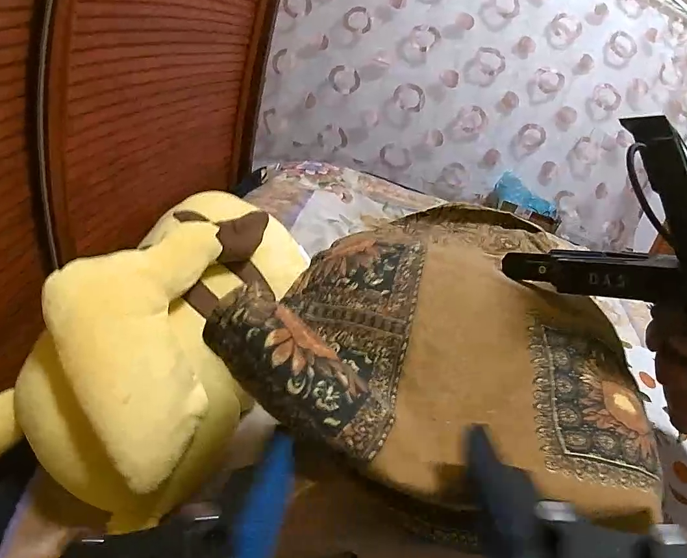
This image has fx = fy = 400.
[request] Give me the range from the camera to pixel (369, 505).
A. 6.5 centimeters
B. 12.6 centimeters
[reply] B.
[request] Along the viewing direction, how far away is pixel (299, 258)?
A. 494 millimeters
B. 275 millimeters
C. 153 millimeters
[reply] A.
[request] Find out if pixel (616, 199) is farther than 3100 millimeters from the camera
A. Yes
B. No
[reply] B.
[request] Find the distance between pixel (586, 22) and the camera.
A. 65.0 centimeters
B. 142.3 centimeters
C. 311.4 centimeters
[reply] B.
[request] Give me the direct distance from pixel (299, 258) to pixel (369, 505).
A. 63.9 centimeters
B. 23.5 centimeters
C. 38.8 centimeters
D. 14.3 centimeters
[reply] C.
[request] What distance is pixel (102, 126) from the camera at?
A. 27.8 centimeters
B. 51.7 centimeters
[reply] B.
